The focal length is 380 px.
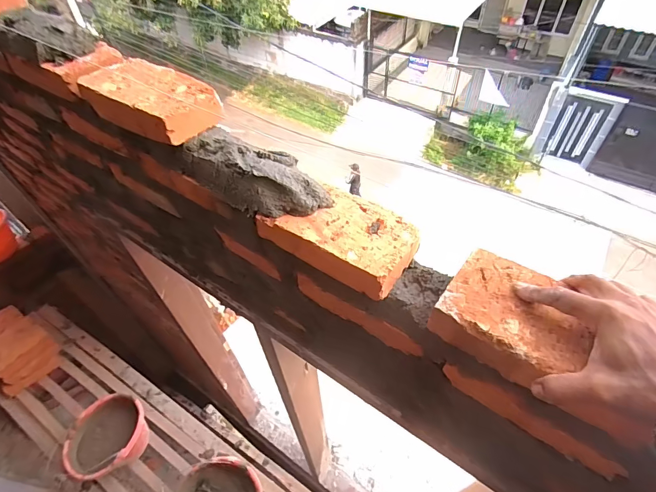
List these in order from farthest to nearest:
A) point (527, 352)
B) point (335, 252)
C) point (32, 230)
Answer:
point (32, 230)
point (335, 252)
point (527, 352)

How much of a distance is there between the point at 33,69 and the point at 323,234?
593mm

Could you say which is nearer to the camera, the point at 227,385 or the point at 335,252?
the point at 335,252

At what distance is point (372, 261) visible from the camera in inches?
16.82

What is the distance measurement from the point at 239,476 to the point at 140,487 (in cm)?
40.9

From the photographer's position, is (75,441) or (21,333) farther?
(21,333)

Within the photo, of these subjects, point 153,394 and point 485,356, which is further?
point 153,394

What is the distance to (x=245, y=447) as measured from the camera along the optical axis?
1.911 metres

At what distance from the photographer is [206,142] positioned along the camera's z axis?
0.510m

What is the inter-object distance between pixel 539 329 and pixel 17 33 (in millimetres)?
829

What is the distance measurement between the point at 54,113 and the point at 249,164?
1.639 feet

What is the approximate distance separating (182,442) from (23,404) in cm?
82.7

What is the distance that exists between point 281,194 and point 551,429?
39.5cm

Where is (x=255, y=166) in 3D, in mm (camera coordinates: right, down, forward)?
(-91, -100, 477)

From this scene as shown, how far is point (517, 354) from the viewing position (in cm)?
34.5

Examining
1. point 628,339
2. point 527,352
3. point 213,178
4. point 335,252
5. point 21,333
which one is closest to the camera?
point 628,339

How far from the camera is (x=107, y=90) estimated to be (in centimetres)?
52.6

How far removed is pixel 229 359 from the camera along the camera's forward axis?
2.023m

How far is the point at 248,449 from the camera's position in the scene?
185.9 centimetres

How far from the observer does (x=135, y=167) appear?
0.647 m

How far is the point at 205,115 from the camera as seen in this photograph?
52.3 cm

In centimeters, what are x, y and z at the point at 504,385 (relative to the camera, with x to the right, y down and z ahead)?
(19.4, 15.3, 41.9)

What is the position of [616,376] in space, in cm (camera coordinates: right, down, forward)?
(22.4, 10.1, 29.6)
